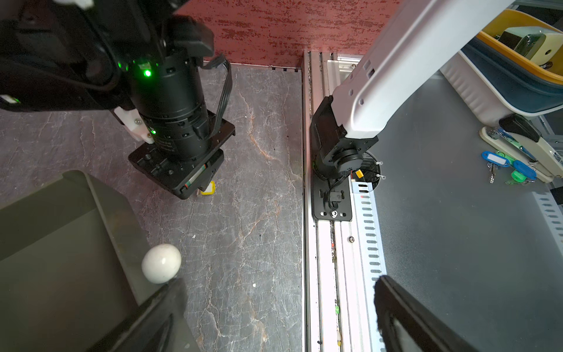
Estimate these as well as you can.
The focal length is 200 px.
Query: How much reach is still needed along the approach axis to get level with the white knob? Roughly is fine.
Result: 2in
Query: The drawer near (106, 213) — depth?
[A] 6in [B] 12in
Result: [A]
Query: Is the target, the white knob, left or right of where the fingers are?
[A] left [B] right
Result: [A]
